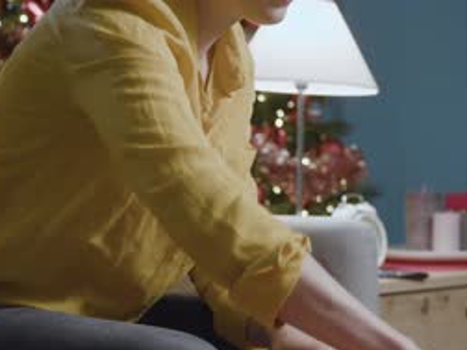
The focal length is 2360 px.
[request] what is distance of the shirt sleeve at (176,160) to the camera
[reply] 9.2 feet
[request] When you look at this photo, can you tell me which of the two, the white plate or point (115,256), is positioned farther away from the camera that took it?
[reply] The white plate
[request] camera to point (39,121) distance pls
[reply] 9.9 feet
